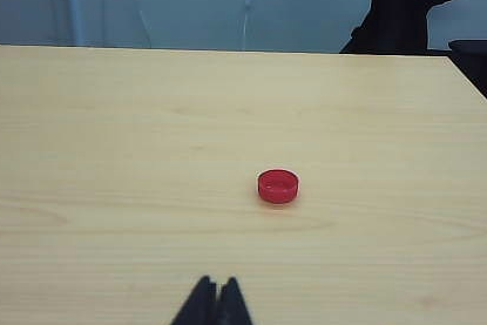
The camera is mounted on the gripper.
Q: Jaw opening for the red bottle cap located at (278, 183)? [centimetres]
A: The true width of the red bottle cap located at (278, 183) is 3.0 centimetres.
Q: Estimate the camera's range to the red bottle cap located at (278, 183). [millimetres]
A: From the lens, the red bottle cap located at (278, 183) is about 420 millimetres away.
